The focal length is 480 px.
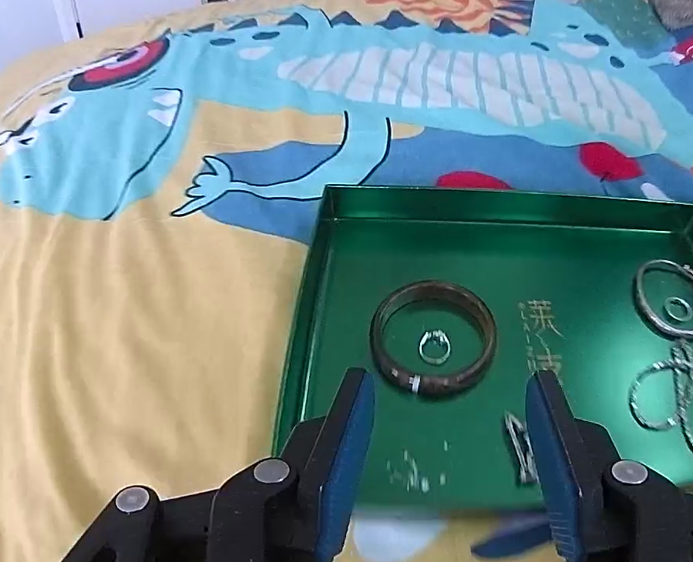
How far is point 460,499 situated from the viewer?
221 millimetres

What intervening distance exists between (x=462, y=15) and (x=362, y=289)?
1.870ft

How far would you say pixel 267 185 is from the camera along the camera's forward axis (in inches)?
15.60

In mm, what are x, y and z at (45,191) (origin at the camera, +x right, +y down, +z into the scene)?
(-334, -88, 434)

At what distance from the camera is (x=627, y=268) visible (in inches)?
11.99

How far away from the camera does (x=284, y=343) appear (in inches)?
11.54

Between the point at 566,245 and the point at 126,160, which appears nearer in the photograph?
the point at 566,245

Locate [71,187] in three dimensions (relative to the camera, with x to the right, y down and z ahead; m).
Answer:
(-0.294, -0.090, 0.432)

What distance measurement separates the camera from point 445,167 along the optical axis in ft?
1.268

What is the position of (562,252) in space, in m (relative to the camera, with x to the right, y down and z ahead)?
(0.156, -0.020, 0.320)

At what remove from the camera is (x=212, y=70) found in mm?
580

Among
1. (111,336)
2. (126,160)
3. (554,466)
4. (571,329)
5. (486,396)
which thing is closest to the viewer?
(554,466)

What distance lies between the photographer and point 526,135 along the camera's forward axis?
1.330 feet

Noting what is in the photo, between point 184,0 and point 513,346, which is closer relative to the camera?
point 513,346

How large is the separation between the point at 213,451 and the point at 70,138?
0.465 m

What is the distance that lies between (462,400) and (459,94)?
340 mm

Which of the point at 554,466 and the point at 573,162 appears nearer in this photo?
the point at 554,466

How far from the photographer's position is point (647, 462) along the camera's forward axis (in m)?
0.213

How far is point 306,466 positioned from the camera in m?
0.085

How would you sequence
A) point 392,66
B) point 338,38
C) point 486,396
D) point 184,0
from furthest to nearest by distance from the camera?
point 184,0 > point 338,38 > point 392,66 > point 486,396

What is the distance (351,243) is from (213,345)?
122 millimetres

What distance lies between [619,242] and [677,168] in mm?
114

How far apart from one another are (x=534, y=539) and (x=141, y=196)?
0.405 m
